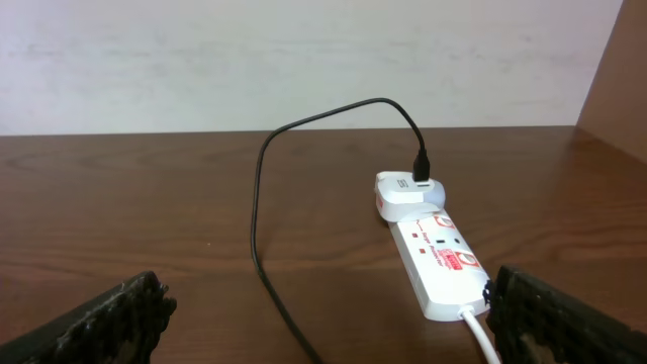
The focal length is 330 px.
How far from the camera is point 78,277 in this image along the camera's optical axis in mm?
312

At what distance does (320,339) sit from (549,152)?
0.495m

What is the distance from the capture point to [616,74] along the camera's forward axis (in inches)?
21.61

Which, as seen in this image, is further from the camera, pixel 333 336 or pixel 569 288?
pixel 569 288

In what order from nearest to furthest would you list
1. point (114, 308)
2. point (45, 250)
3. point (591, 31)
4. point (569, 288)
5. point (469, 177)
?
point (114, 308) → point (569, 288) → point (45, 250) → point (469, 177) → point (591, 31)

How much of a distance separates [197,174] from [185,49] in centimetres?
21.3

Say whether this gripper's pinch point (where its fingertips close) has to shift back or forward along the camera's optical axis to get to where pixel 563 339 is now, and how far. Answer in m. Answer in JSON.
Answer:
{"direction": "back", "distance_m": 0.026}

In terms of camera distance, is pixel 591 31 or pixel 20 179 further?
pixel 591 31

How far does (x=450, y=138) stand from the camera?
575 millimetres

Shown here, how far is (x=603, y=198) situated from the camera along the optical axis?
423 mm

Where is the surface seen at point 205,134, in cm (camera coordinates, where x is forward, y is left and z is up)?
(59.2, 20.7, 8.2)

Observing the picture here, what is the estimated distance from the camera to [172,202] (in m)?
0.413

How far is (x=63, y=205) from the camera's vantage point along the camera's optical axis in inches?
16.32

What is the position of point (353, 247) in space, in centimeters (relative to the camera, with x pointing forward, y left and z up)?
(34.2, -3.4, -7.0)

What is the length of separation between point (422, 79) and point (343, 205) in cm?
31.0

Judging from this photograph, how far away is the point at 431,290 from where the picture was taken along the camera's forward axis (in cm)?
27.0

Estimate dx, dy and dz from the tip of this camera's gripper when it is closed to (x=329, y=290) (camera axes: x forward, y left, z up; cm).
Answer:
(19.9, -0.8, -6.4)

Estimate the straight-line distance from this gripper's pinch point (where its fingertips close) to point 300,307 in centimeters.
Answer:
20.0

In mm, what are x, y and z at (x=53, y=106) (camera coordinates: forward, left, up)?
(559, 461, 127)

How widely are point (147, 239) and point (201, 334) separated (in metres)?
0.147

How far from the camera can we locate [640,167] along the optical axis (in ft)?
1.621

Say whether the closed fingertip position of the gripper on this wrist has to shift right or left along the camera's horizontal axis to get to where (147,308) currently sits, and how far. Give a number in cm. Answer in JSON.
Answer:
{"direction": "left", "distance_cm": 4.5}

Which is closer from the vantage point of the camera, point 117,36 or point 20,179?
point 20,179

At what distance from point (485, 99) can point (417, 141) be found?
0.168 m

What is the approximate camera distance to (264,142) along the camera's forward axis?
55.5 centimetres

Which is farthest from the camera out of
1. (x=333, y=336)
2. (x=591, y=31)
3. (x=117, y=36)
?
(x=591, y=31)
